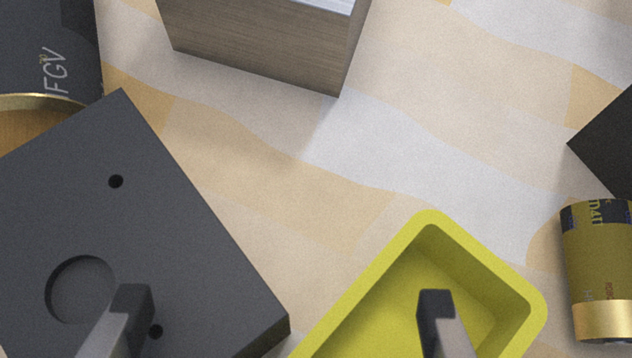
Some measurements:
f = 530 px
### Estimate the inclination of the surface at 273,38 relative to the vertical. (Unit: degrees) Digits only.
0

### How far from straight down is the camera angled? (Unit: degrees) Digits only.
22

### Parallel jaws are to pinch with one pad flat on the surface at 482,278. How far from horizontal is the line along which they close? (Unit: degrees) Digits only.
0

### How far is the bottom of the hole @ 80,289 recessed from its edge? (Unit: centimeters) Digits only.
0.5

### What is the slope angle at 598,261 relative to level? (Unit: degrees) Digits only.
39

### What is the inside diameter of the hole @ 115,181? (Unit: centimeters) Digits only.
0.6

